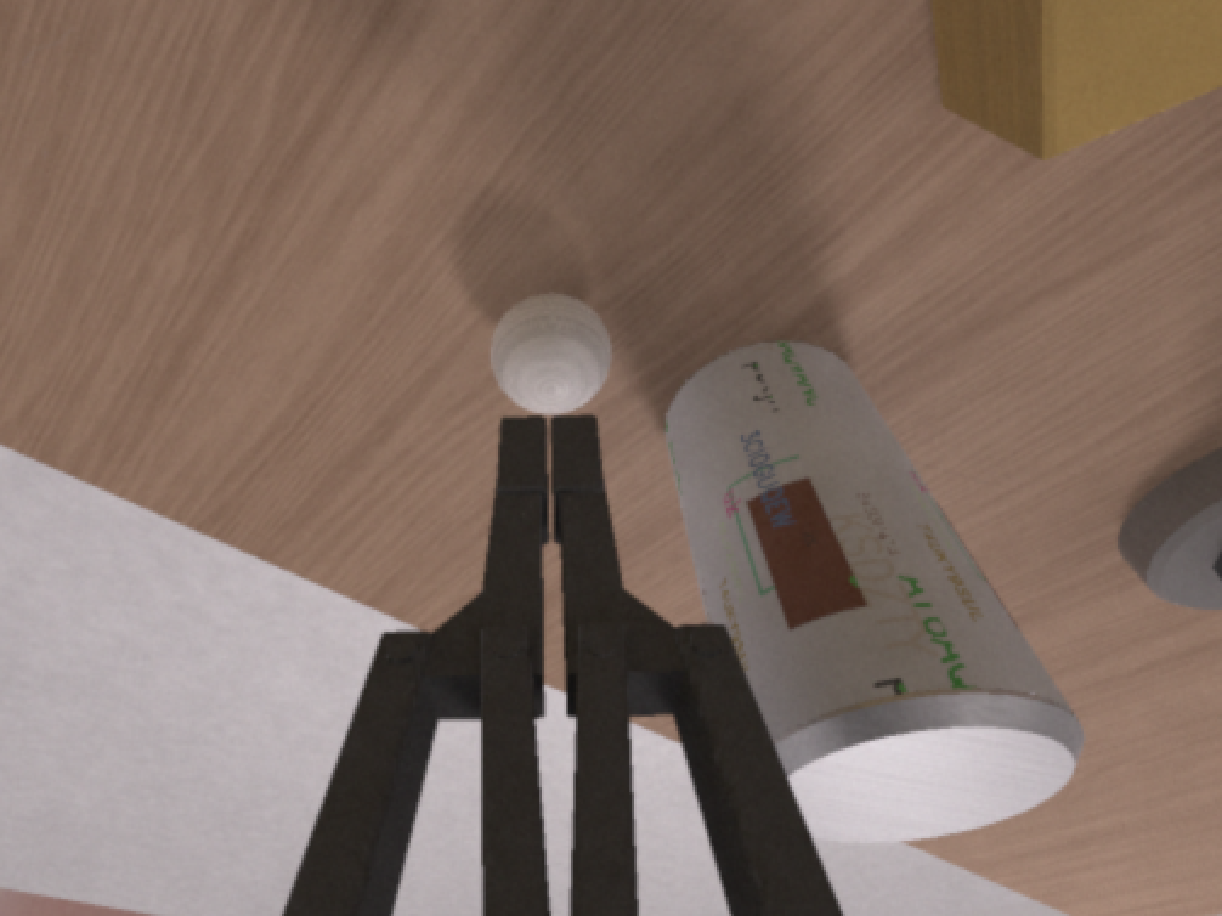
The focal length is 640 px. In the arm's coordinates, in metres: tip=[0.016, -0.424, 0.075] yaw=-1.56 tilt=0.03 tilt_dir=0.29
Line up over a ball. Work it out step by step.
Ball: at (550, 353)
Where the gripper would land: (548, 335)
Gap right in the image ~ 0.000 m
Gap up in the image ~ -0.003 m
Image right, in the arm's axes = (cos(yaw), sin(yaw)) = (cos(-1.56), sin(-1.56)) = (0.011, -1.000)
Image up, in the arm's axes = (-sin(yaw), cos(yaw)) = (1.000, 0.011)
Move = gap right * image right + gap up * image up = 0.000 * (0.011, -1.000) + (-0.003) * (1.000, 0.011) = (-0.003, 0.000) m
Goal = tip + move = (0.016, -0.424) + (-0.003, 0.000) = (0.013, -0.424) m
Distance to move = sqrt((-0.003)**2 + 0.000**2) = 0.003 m
Lined up before moving (within 0.02 m)? 0.003 < 0.02, so yes
